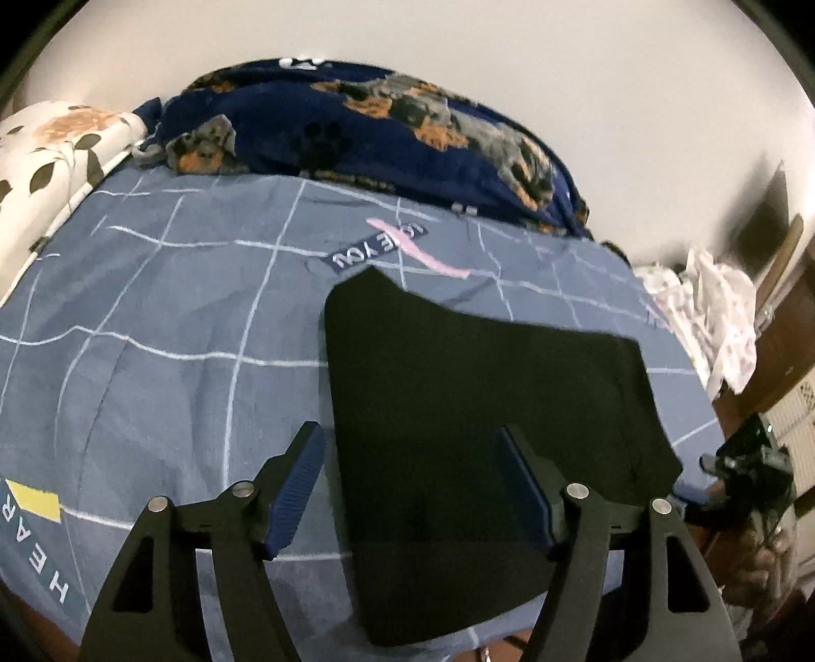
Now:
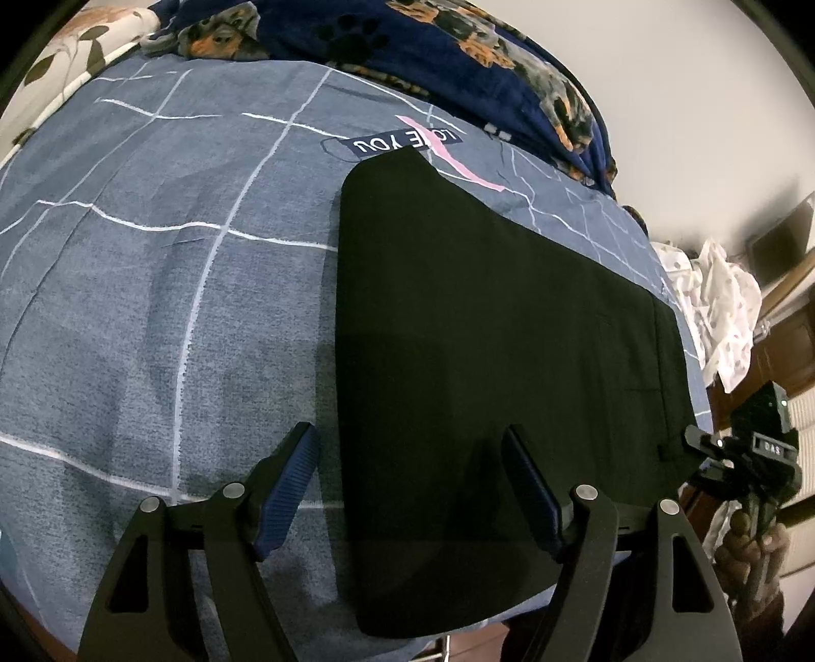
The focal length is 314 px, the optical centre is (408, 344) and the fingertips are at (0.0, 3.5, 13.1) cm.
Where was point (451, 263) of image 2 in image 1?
[414, 368]
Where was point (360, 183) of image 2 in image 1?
[336, 307]
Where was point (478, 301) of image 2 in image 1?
[439, 396]
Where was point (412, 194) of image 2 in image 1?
[380, 312]
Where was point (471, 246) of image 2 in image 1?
[432, 348]
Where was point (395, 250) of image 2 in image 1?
[368, 366]
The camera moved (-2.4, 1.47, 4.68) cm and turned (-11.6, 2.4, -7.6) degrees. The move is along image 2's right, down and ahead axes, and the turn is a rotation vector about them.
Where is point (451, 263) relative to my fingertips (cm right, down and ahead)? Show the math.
In image 1: (414, 368)
Lens distortion: small
Without the rotation = (414, 368) rotated by (11.6, -2.4, 7.6) degrees = (402, 304)
Shift in x = 402 - 451 = -49 px
Pixels from centre = 402 - 408 = -6 px
Depth = (focal length * move right - pixels from centre * move ahead) / shift = (314 * (-2.4) - (-6) * 4.68) / (-49) = (-753.6 - (-28.08)) / (-49) = -725.52 / (-49) = 14.8 cm
Right of the camera ≈ 2.1 cm
Down from the camera ≈ -4.0 cm
Offset = (right, down, depth) - fingertips = (2.1, -4.0, 14.8) - (0.0, 3.5, 13.1) = (2.1, -7.5, 1.7) cm
Would closing now pinch that exact spot? no
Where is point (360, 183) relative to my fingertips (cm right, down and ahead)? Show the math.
In image 1: (336, 307)
Lens distortion: too large to triangulate
Depth by eye ≈ 15.6 cm
Right of the camera ≈ -2.7 cm
Down from the camera ≈ -8.9 cm
Offset = (right, down, depth) - fingertips = (-2.7, -8.9, 15.6) - (0.0, 3.5, 13.1) = (-2.7, -12.4, 2.5) cm
Would closing now pinch that exact spot? no
